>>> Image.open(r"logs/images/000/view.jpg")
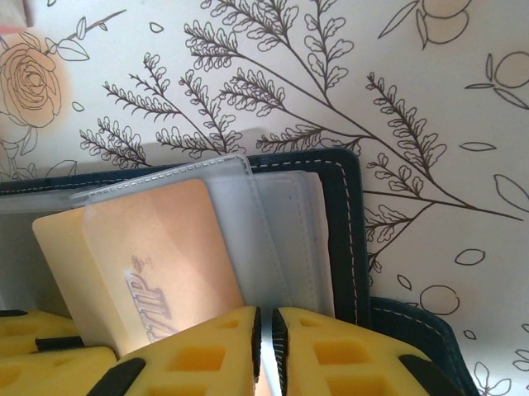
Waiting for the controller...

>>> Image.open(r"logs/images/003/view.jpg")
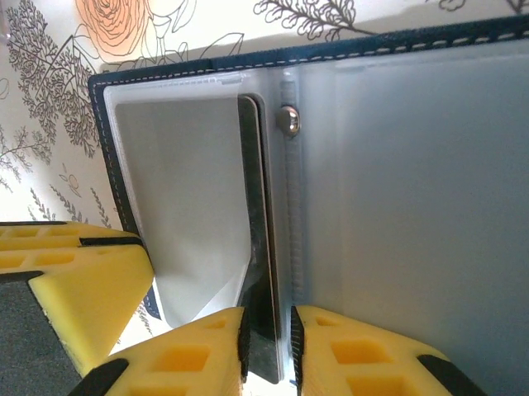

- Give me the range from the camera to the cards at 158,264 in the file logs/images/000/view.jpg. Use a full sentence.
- The scene depth at the cards at 158,264 in the file logs/images/000/view.jpg is 0.090 meters.
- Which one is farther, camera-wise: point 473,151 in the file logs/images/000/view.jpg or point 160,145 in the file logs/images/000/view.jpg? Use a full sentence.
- Of point 473,151 in the file logs/images/000/view.jpg and point 160,145 in the file logs/images/000/view.jpg, the one sitting further away is point 160,145 in the file logs/images/000/view.jpg.
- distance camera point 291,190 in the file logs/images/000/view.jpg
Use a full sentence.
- The camera sees point 291,190 in the file logs/images/000/view.jpg at a depth of 0.076 meters.
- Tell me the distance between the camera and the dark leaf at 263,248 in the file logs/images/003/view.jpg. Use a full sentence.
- The distance between the lens and the dark leaf at 263,248 in the file logs/images/003/view.jpg is 0.081 meters.
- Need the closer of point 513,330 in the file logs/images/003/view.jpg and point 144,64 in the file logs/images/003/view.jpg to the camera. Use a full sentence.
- Between point 513,330 in the file logs/images/003/view.jpg and point 144,64 in the file logs/images/003/view.jpg, the one that comes first in depth is point 513,330 in the file logs/images/003/view.jpg.
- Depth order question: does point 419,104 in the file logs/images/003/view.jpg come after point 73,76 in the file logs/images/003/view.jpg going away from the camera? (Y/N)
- N
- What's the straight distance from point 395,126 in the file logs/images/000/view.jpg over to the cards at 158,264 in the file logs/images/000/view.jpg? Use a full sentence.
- The estimated distance from the cards at 158,264 in the file logs/images/000/view.jpg to point 395,126 in the file logs/images/000/view.jpg is 0.071 meters.
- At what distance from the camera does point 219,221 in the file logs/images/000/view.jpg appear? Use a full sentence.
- The camera is separated from point 219,221 in the file logs/images/000/view.jpg by 0.084 meters.
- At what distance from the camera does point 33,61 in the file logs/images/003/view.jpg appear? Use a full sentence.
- The range from the camera to point 33,61 in the file logs/images/003/view.jpg is 0.143 meters.
